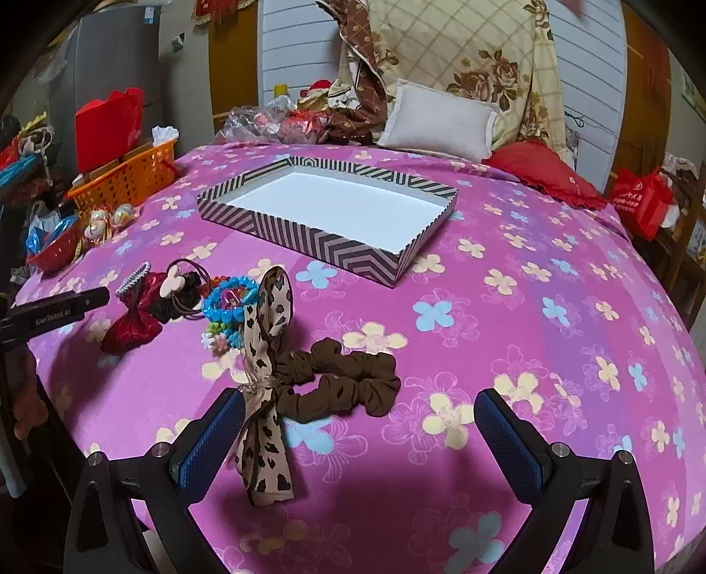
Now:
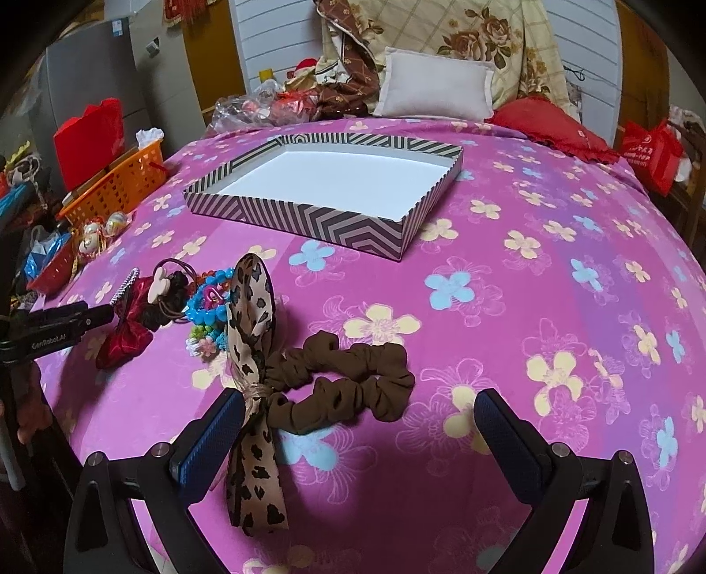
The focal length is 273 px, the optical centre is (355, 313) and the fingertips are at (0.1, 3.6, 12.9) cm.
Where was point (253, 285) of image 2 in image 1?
[276, 293]
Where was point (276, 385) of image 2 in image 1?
[285, 379]
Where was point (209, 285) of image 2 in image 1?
[226, 289]
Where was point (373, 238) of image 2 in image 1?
[373, 266]
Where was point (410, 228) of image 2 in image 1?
[405, 260]
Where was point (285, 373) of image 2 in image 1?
[293, 369]
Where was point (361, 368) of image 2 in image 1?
[358, 370]
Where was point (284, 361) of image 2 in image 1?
[292, 360]
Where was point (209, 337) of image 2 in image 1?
[223, 334]
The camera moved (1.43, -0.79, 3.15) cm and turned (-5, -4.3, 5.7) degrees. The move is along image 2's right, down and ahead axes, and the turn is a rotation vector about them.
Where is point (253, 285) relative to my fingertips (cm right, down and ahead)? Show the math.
Same point in image 1: (276, 293)
Lens distortion: small
Without the rotation = (276, 293) rotated by (5, 4.3, -5.7) degrees = (294, 276)
Parallax in x = 294 - 253 = 41 px
Pixels from centre = 294 - 355 = -61 px
Depth = (focal length × move right - pixels from centre × move ahead) / parallax = (273 × 1.43 - (-61) × 3.15) / 41 = (390.39 - (-192.15)) / 41 = 582.54 / 41 = 14.2 cm
Right of the camera ≈ -5.6 cm
Down from the camera ≈ -1.6 cm
Offset = (right, down, depth) - fingertips = (-5.6, -1.6, 14.2) - (0.1, 3.6, 12.9) = (-5.7, -5.2, 1.3) cm
Between the fingers? no
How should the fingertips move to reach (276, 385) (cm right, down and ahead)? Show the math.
Same point in image 1: (285, 379)
Lens distortion: small
Without the rotation = (285, 379) rotated by (5, 4.3, -5.7) degrees = (313, 359)
Parallax in x = 313 - 276 = 37 px
Pixels from centre = 313 - 355 = -42 px
Depth = (focal length × move right - pixels from centre × move ahead) / parallax = (273 × 1.43 - (-42) × 3.15) / 37 = (390.39 - (-132.3)) / 37 = 522.69 / 37 = 14.1 cm
Right of the camera ≈ -4.3 cm
Down from the camera ≈ 3.9 cm
Offset = (right, down, depth) - fingertips = (-4.3, 3.9, 14.1) - (0.1, 3.6, 12.9) = (-4.4, 0.3, 1.2) cm
Between the fingers? maybe
